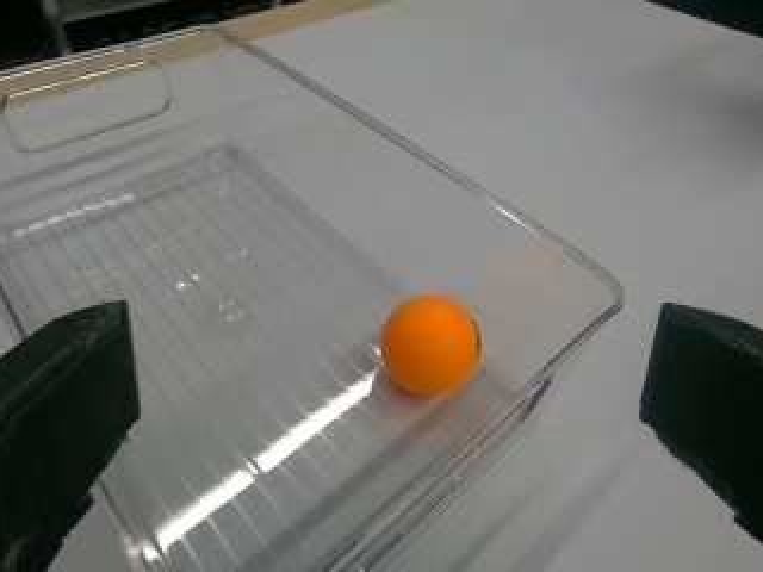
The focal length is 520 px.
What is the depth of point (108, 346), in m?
0.08
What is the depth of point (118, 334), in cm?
7.8
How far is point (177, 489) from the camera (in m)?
0.20
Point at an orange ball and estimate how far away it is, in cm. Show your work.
Location: (430, 330)
Opposite edges: (431, 296), (431, 394)
Size in pixels = 394 - 296 = 98 px
Real size ~ 3.9 cm
Depth = focal length * real size / size in pixels = 520 * 3.9 / 98 = 20.7 cm
